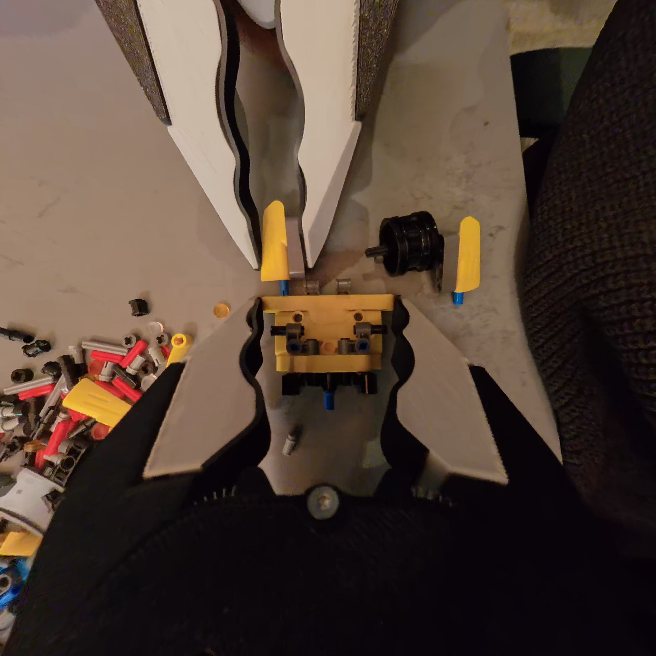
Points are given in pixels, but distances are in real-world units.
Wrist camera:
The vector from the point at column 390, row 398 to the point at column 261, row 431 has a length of 4 centimetres.
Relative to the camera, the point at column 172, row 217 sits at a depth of 16 centimetres.
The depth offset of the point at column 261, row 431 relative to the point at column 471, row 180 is -10 centimetres.
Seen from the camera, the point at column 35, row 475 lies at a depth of 13 centimetres.
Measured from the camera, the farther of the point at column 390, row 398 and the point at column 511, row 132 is the point at column 511, row 132.
